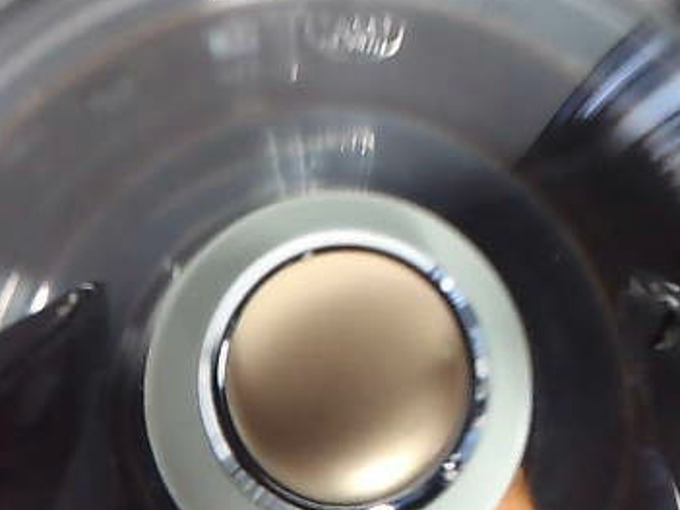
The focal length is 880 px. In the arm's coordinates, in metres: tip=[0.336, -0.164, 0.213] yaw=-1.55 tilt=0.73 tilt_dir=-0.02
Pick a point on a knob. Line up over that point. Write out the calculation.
Knob: pixel (345, 388)
Spot straight below the gripper: (365, 317)
Gap right in the image ~ -0.003 m
Gap up in the image ~ -0.011 m
Image right, in the arm's axes = (cos(yaw), sin(yaw)) = (cos(-1.55), sin(-1.55)) = (0.021, -1.000)
Image up, in the arm's axes = (-sin(yaw), cos(yaw)) = (1.000, 0.021)
Move = gap right * image right + gap up * image up = -0.003 * (0.021, -1.000) + (-0.011) * (1.000, 0.021) = (-0.011, 0.003) m
New position = tip + move = (0.336, -0.164) + (-0.011, 0.003) = (0.325, -0.161) m
Distance to move = sqrt((-0.011)**2 + 0.003**2) = 0.011 m
Lined up to begin with (within 0.02 m)? 0.011 < 0.02, so yes
